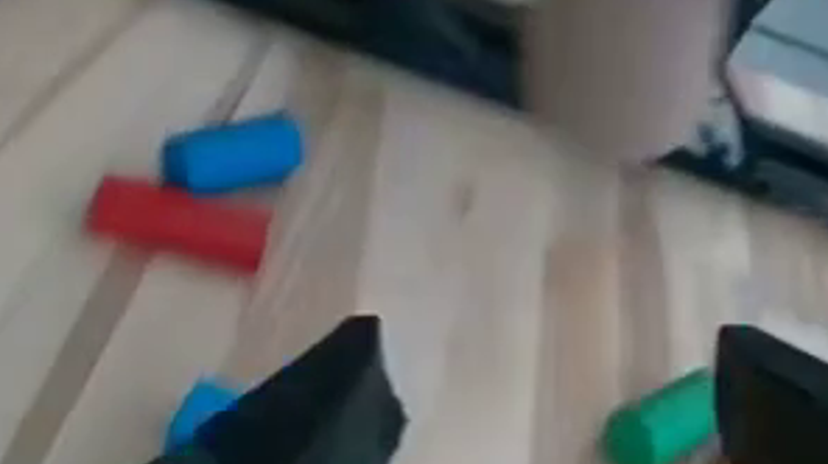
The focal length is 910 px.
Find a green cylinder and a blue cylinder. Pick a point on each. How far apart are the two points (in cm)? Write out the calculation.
Green cylinder: at (664, 423), depth ≈ 39.2 cm
Blue cylinder: at (241, 155), depth ≈ 42.3 cm
Offset in the image plane ≈ 22.4 cm
Depth offset = 42.3 − 39.2 = 3.1 cm
Distance = √(offset in the image plane² + depth offset²) = √(22.4² + 3.1²) = 22.6 cm
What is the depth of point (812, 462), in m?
0.08
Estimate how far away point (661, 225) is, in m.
0.54
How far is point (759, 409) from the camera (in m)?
0.09
